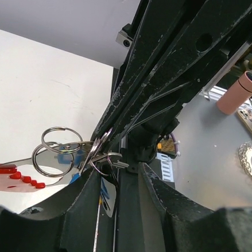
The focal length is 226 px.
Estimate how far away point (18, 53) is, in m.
0.57
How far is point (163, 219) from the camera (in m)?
0.07
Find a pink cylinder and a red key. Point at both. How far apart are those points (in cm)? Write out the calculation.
Pink cylinder: pixel (240, 92), depth ≈ 68.2 cm
Red key: pixel (0, 174), depth ≈ 14.5 cm
Offset in the image plane ≈ 47.5 cm
Depth offset = 68.2 - 14.5 = 53.7 cm
Distance = √(offset in the image plane² + depth offset²) = √(47.5² + 53.7²) = 71.7 cm
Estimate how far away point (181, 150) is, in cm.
57.4
